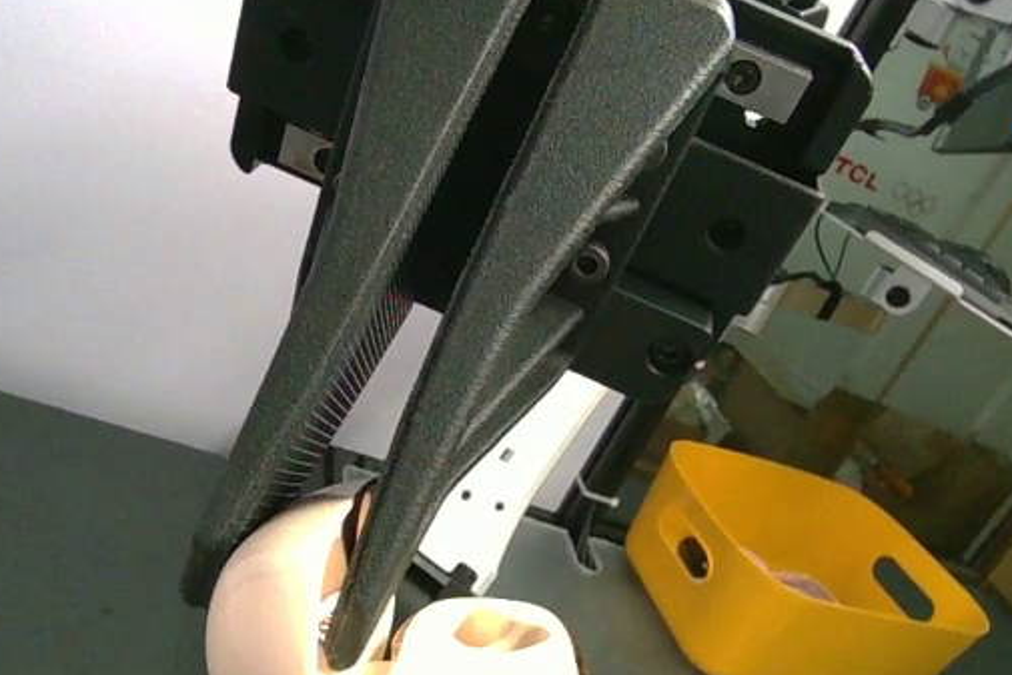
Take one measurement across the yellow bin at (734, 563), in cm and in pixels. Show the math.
Actual size ≈ 31.2 cm
Edges: (629, 532), (969, 645)
Size in pixels = sqrt((969 - 629)^2 + (645 - 532)^2) = 358 px
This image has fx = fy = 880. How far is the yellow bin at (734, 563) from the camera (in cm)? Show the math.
Depth = focal length * actual size / size in pixels = 880 * 31.2 / 358 = 76.7 cm
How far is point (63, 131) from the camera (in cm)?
64.4
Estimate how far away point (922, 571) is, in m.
0.866
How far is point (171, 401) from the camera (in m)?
0.746
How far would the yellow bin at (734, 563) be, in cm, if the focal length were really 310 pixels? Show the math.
Depth = focal length * actual size / size in pixels = 310 * 31.2 / 358 = 27.0 cm
